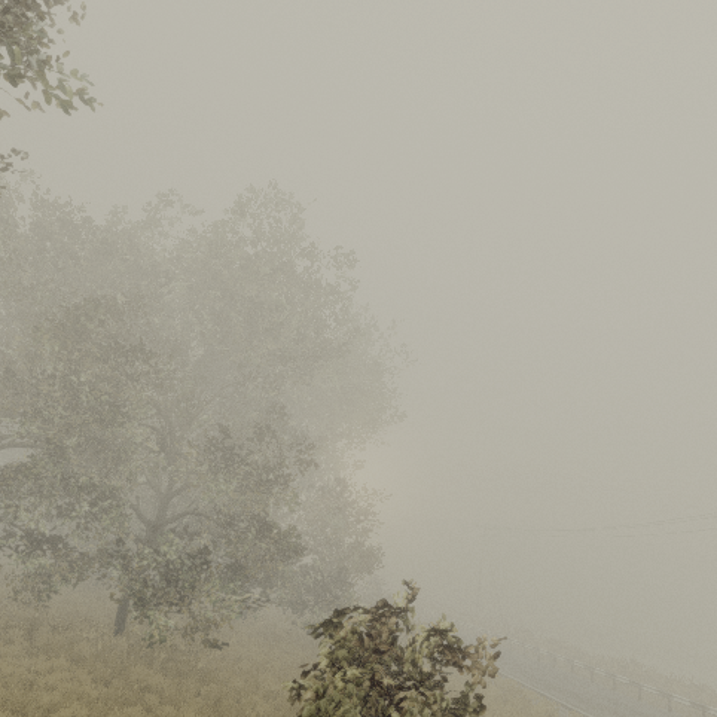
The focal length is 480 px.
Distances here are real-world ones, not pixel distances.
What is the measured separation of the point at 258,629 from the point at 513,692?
11954mm

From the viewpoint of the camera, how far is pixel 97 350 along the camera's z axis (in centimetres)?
1402

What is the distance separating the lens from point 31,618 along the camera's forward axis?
1479 cm

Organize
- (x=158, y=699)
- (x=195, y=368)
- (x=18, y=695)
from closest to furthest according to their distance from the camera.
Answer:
1. (x=18, y=695)
2. (x=158, y=699)
3. (x=195, y=368)

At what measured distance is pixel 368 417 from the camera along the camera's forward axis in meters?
27.2

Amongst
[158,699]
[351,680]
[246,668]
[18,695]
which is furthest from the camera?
[246,668]

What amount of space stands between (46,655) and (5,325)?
454 inches

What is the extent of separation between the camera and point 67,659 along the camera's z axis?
12.3 m

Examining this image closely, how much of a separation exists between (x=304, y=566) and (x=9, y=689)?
56.0ft

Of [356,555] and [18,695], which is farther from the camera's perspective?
[356,555]

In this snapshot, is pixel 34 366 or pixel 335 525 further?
pixel 335 525

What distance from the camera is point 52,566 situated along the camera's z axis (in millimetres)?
15301

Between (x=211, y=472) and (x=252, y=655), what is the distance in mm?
7461

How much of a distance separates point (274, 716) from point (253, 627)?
14.2 meters

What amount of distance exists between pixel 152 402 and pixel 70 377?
10.2 ft

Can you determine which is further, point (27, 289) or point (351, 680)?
point (27, 289)

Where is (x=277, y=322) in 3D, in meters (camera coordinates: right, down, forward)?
(-3.13, -1.33, 18.20)

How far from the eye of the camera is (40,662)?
11.7 meters

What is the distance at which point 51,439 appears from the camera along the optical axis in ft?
42.9

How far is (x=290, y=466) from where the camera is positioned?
21.8m

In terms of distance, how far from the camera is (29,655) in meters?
12.8
